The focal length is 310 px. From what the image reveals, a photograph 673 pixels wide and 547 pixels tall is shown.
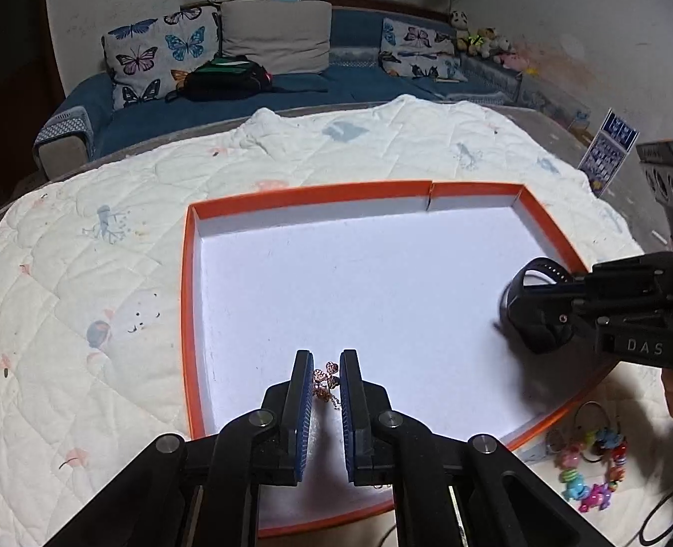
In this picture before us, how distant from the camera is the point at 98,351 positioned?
14.6cm

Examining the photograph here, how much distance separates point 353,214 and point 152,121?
120.3 cm

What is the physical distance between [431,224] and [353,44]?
1866 mm

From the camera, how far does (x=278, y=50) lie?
128.1cm

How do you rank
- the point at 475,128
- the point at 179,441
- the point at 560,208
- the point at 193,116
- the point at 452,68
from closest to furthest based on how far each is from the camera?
the point at 179,441
the point at 560,208
the point at 475,128
the point at 193,116
the point at 452,68

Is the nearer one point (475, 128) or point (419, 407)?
point (419, 407)

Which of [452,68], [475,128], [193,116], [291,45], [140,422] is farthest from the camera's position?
[452,68]

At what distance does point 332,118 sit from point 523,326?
29.8 centimetres

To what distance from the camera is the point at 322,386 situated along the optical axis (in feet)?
0.494

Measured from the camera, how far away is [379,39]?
152.4 cm

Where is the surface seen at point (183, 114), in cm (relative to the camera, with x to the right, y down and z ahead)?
(-61.2, -64.7, 100.9)

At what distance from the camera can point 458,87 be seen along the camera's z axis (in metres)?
1.503

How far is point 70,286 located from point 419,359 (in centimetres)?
25.5

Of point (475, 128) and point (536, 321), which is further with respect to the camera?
point (475, 128)

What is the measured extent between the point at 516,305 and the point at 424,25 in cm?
222.0

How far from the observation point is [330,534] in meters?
0.108

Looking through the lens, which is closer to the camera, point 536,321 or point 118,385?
point 118,385

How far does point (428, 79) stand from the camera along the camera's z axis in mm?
1530

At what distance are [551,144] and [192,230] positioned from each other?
60.9 cm

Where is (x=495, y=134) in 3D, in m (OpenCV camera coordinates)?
(0.233, -0.203, 0.374)

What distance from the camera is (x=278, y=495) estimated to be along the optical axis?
0.117 metres

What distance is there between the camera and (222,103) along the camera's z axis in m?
1.074

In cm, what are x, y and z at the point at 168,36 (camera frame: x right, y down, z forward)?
(-80.2, -115.2, 98.2)
